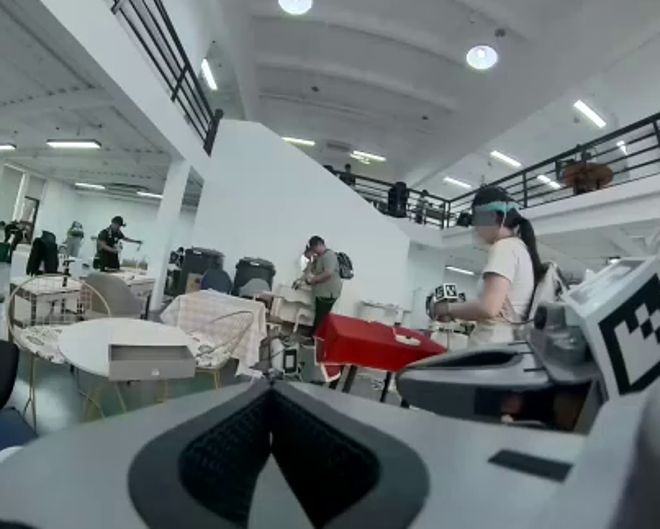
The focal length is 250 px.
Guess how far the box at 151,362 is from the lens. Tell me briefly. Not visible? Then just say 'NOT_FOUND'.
0.50 meters.

